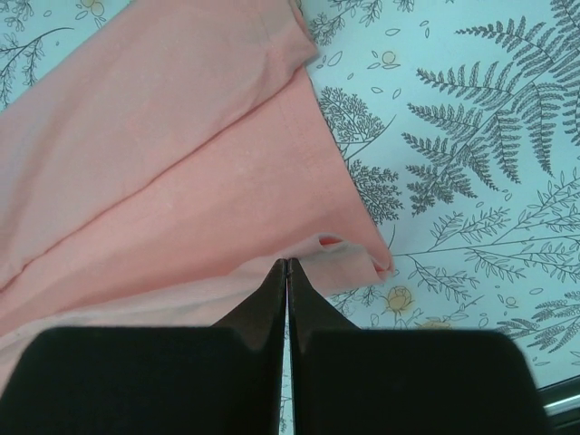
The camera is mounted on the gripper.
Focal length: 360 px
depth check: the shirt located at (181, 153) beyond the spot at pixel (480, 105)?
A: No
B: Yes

B: Yes

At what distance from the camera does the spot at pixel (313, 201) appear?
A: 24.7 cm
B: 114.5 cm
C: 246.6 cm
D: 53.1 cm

A: 24.7 cm

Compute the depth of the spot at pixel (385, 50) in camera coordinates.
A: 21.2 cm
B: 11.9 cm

A: 21.2 cm

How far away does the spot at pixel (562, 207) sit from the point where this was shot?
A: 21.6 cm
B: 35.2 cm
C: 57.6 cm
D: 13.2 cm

A: 21.6 cm

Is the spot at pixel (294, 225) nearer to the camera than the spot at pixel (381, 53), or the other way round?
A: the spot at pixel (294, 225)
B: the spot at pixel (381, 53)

B: the spot at pixel (381, 53)

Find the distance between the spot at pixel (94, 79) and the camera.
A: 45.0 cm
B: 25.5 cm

B: 25.5 cm

